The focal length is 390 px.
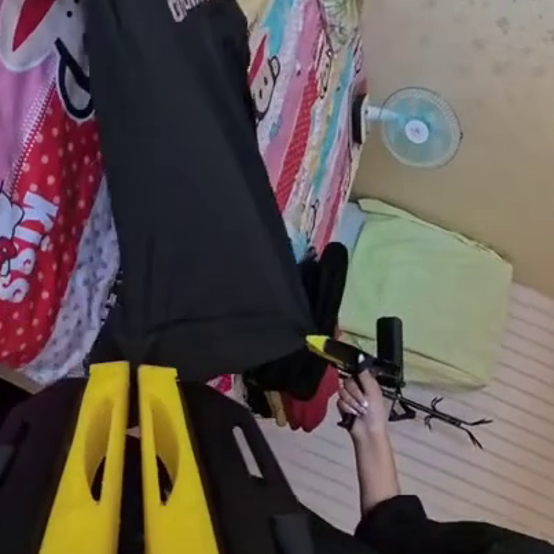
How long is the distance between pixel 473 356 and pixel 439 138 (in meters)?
1.343

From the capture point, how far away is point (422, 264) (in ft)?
7.817

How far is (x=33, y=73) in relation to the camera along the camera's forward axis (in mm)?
270

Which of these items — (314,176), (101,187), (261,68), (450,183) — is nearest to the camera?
(101,187)

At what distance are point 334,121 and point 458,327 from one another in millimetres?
1544

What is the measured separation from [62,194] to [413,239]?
234.4 cm

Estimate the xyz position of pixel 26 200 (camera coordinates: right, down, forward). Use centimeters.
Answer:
(-20.1, -7.6, 28.2)

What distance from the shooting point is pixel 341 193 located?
1.558 meters

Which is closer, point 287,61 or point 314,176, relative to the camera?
point 287,61

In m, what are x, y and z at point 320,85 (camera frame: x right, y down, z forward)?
(0.152, -0.535, 1.081)

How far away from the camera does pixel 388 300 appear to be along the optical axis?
2.320 metres

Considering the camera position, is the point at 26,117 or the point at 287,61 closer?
the point at 26,117

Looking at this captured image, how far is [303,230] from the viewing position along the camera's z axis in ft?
3.809

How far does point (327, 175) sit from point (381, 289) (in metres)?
1.167

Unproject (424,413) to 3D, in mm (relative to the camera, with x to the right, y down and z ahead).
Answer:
(972, 786, 2361)

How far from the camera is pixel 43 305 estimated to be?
0.310 metres

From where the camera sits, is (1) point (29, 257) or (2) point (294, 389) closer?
(1) point (29, 257)

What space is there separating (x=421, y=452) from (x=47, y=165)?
102.92 inches

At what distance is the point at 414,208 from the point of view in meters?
2.454

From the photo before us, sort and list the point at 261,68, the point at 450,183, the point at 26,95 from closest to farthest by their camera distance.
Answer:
the point at 26,95, the point at 261,68, the point at 450,183

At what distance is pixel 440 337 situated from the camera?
228.1 cm

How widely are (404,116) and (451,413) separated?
173.4cm

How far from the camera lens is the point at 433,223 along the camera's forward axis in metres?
2.499
